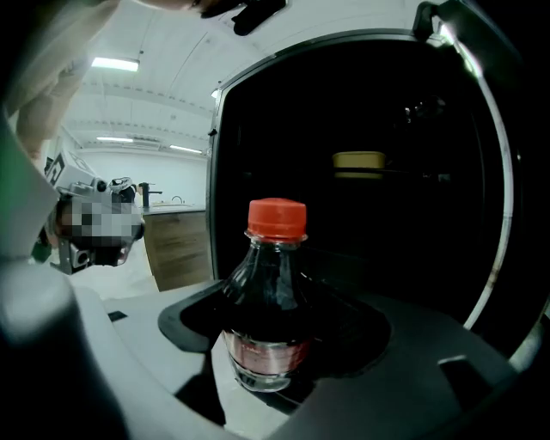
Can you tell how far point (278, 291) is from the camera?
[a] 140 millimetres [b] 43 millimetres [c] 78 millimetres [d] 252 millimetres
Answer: [c] 78 millimetres
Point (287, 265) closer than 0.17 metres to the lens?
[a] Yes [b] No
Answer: [a] Yes
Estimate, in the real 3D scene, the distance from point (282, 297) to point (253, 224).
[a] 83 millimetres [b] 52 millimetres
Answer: [b] 52 millimetres
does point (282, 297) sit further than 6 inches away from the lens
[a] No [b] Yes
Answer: [a] No
